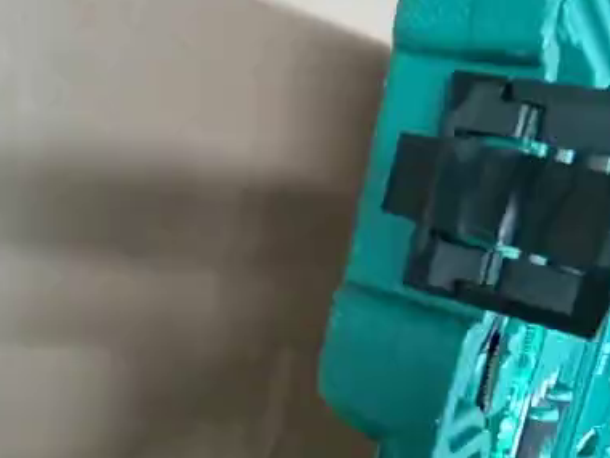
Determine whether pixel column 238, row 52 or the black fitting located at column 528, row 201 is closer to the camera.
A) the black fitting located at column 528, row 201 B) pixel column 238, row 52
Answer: A) the black fitting located at column 528, row 201
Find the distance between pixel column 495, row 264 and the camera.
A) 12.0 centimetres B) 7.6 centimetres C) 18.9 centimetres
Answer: A) 12.0 centimetres
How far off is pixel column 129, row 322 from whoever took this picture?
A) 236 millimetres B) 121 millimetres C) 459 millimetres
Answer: A) 236 millimetres
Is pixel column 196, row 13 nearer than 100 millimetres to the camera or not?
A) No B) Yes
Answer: A) No
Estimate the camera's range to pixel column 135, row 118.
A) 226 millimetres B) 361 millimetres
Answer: A) 226 millimetres
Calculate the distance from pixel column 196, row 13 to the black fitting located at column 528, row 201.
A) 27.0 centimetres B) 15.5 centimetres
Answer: B) 15.5 centimetres
